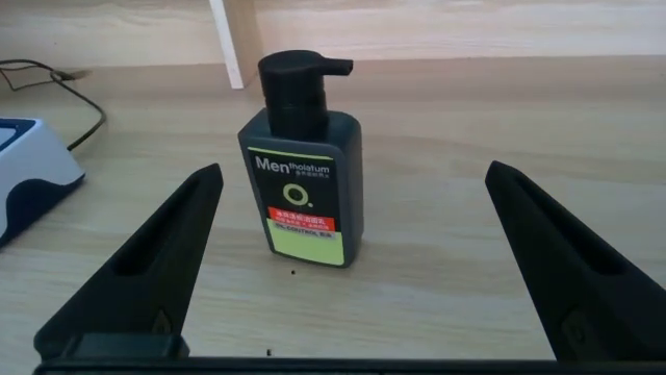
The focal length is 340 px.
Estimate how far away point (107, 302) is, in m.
0.069
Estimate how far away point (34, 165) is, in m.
0.301
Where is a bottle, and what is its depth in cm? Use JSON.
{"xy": [299, 140], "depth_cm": 17.8}
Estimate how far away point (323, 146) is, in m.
0.174
